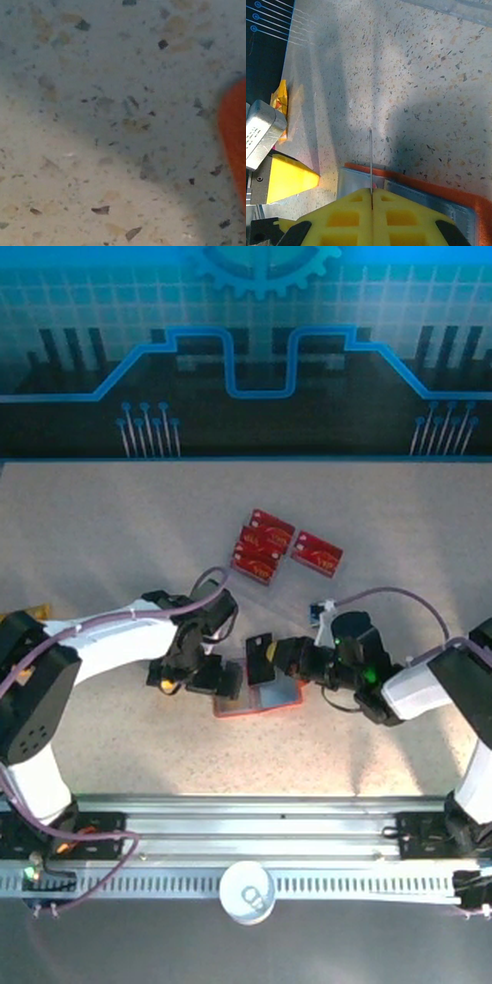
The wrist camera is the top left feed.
[request] Estimate the distance between the camera and the orange card holder located at (245, 162). Report lengths in centimeters. Use a full sentence.
[reply] In camera coordinates, the orange card holder located at (245, 162) has a depth of 7.8 centimetres.
[request] Along the viewing direction, how far away is the spot at (74, 81) (centimeters)? Use a full sentence.
[reply] From where the picture was taken, the spot at (74, 81) is about 7.7 centimetres away.
[request] Depth reading at the spot at (134, 230) (centimeters)? Use a full sentence.
[reply] The spot at (134, 230) appears at a camera distance of 8.4 centimetres.
[request] How far away from the viewer does the spot at (230, 9) sit (centimeters)? Use a full sentence.
[reply] The spot at (230, 9) appears at a camera distance of 7.2 centimetres.
[request] dist the spot at (96, 202) to the spot at (230, 9) (centimeters)? Use a full sentence.
[reply] Measured point to point, the spot at (96, 202) and the spot at (230, 9) are 4.1 centimetres apart.
[request] Not the pixel distance, the real one: how far is the spot at (74, 81) from the orange card holder located at (245, 162) (centimeters)? Use a full sentence.
[reply] Between the spot at (74, 81) and the orange card holder located at (245, 162), the distance is 3.2 centimetres.
[request] Tell me the distance from the viewpoint to the spot at (96, 202). Report lengths in centimeters. Use a full sentence.
[reply] The camera's distance to the spot at (96, 202) comes out to 8.3 centimetres.
